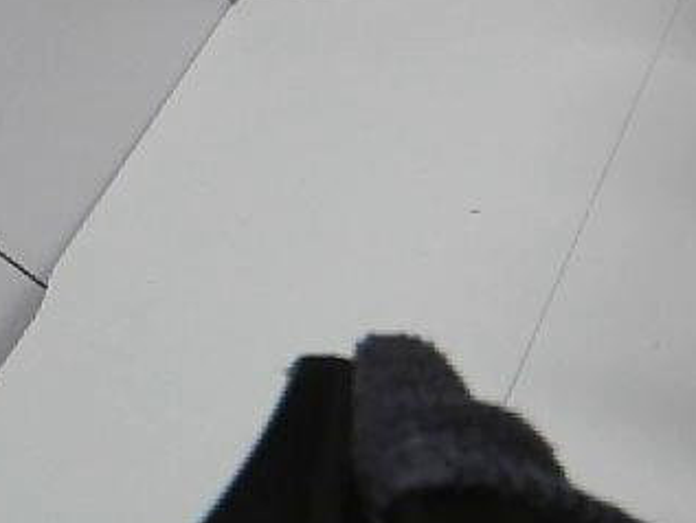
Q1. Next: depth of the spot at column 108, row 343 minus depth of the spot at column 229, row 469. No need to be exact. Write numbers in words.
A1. eighteen centimetres

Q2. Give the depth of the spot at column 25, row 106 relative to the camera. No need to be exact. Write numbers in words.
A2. one hundred eight centimetres

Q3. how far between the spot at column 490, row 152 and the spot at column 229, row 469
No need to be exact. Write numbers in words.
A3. thirty-one centimetres

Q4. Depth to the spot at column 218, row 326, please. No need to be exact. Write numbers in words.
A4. ninety-four centimetres

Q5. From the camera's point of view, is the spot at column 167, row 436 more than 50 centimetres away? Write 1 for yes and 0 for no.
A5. 1

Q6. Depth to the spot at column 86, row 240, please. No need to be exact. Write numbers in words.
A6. one hundred fourteen centimetres

